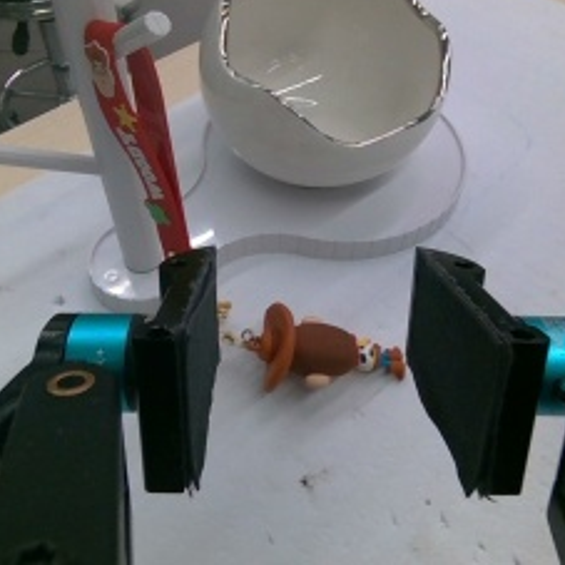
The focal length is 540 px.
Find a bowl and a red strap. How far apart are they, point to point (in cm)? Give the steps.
Bowl: at (324, 51), depth ≈ 33.9 cm
Red strap: at (138, 123), depth ≈ 18.3 cm
Gap in the image plane ≈ 11.9 cm
Depth gap = 33.9 - 18.3 = 15.6 cm
Straight-line distance = √(gap in the image plane² + depth gap²) = √(11.9² + 15.6²) = 19.6 cm
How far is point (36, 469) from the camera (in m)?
0.06
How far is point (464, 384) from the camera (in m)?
0.08
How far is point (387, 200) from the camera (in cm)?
31.6
